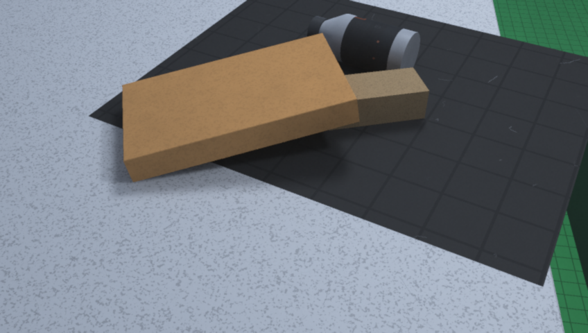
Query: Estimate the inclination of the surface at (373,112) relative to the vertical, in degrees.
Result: 0 degrees
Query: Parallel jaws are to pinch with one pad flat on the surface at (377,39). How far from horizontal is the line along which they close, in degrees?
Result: 49 degrees
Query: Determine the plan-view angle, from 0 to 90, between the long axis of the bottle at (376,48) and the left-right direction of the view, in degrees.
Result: 31 degrees
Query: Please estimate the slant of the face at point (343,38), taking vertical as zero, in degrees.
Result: 29 degrees
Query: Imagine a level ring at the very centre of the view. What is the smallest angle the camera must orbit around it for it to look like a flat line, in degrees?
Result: 40 degrees
